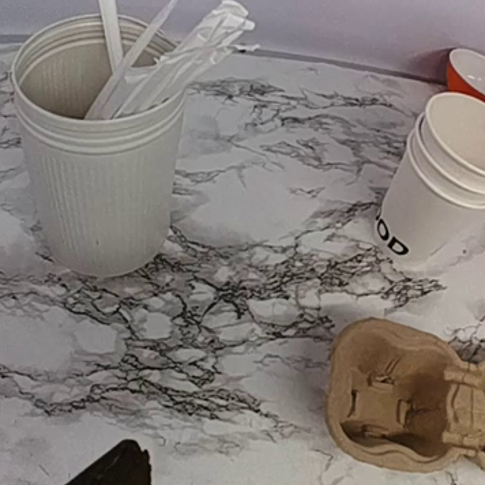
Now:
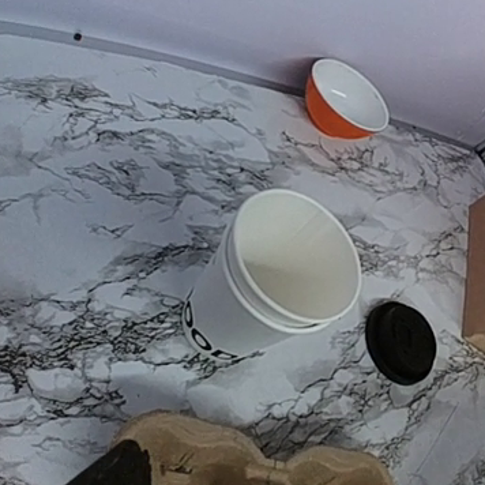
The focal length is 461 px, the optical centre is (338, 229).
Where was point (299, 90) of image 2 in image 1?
[438, 80]
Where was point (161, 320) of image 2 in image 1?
[359, 260]
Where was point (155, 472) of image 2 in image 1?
[363, 382]
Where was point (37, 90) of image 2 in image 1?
[222, 89]
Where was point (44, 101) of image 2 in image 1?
[230, 97]
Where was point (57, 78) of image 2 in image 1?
[237, 79]
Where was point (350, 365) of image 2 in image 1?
out of view
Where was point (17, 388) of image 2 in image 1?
[239, 315]
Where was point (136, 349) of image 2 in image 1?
[341, 283]
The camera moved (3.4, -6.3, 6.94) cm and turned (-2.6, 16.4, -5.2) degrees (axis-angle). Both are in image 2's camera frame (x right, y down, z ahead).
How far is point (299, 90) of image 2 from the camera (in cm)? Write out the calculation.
Same point in image 1: (438, 80)
Lens distortion: too large to triangulate
Depth by eye ≈ 60.7 cm
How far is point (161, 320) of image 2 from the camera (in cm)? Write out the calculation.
Same point in image 1: (359, 260)
Lens distortion: too large to triangulate
Depth by eye ≈ 32.3 cm
